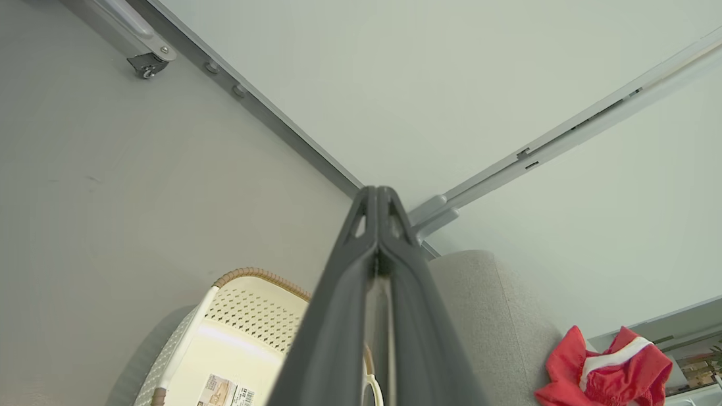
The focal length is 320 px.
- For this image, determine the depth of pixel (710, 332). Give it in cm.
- It's about 357.1 cm away.
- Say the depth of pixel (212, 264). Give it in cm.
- Maybe 58.1 cm.
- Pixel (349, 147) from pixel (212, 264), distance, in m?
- The distance is about 0.449 m.
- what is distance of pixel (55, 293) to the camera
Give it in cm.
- The camera is 40.7 cm from pixel (55, 293).
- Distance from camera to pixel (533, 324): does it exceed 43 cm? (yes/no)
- Yes.
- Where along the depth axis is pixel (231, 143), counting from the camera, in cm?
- Estimated at 74.4 cm.
